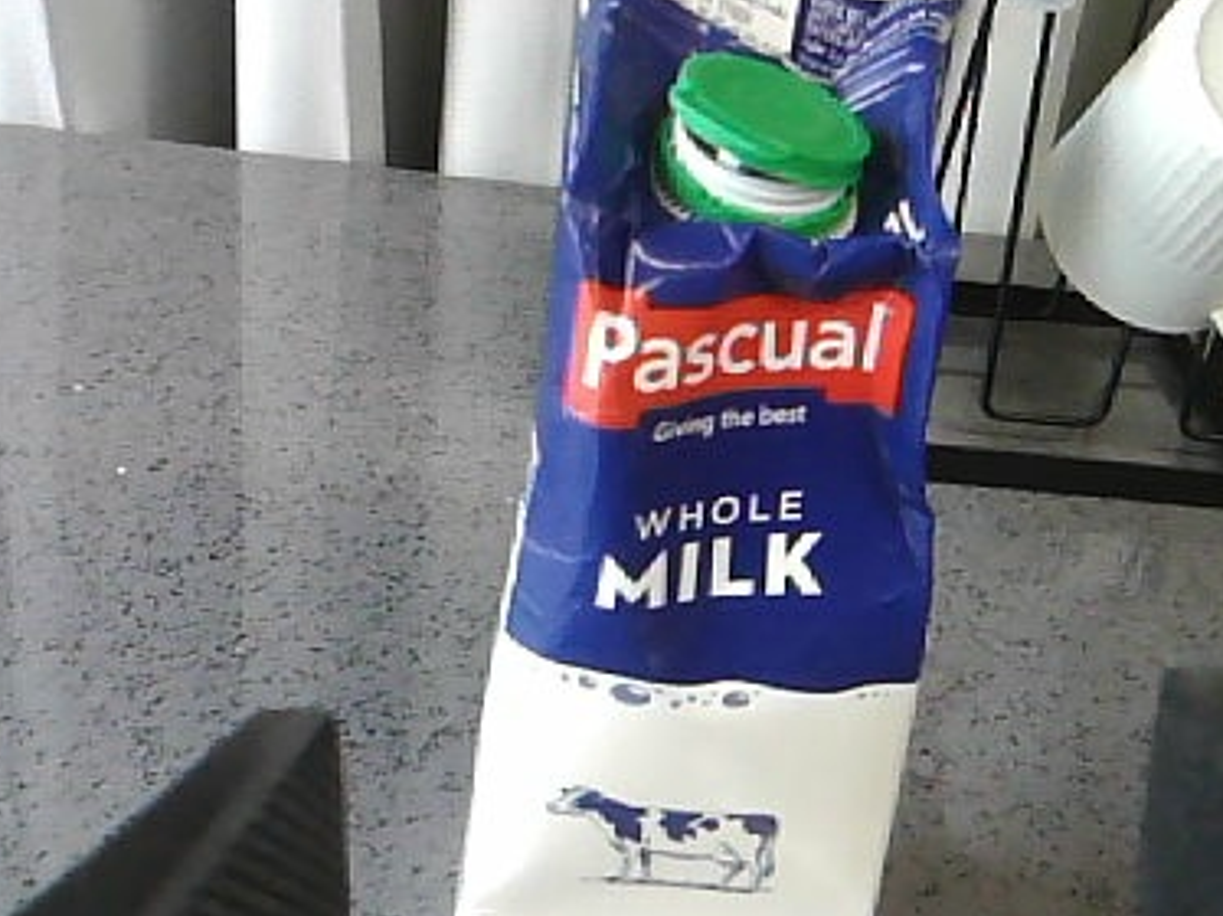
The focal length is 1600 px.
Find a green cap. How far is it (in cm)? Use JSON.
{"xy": [743, 106], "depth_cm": 22.8}
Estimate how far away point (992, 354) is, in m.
0.565
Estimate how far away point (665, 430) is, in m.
0.228
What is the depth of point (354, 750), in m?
0.376
